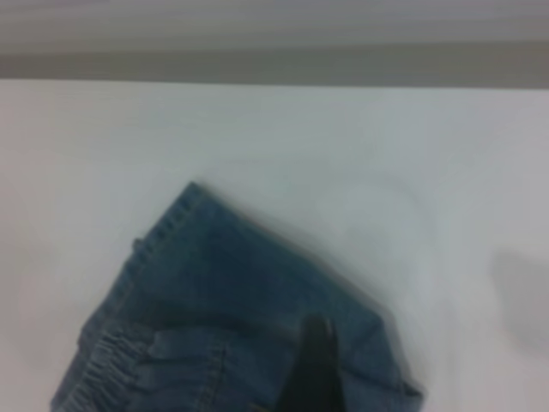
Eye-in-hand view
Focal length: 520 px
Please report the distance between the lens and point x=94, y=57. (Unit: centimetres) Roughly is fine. 56 centimetres
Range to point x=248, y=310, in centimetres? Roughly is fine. 41 centimetres
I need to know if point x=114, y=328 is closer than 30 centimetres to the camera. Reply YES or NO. NO
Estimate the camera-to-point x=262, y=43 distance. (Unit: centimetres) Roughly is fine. 47 centimetres
